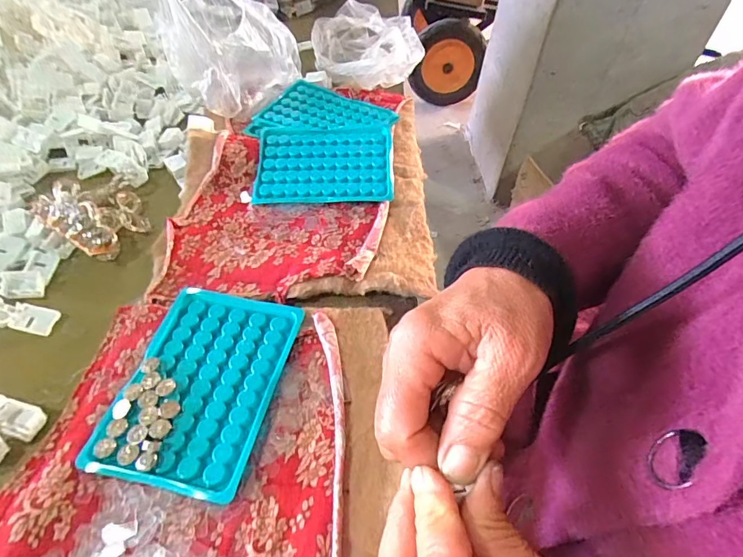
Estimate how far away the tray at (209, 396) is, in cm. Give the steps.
Opposite edges: (224, 293), (150, 486)
Physical size ~ 13.4 cm
Apparent size = sqrt((224 - 150)**2 + (486 - 293)**2) = 207 px
Focal length ~ 430 px
Depth = focal length * physical size / apparent size = 430 * 13.4 / 207 = 27.8 cm
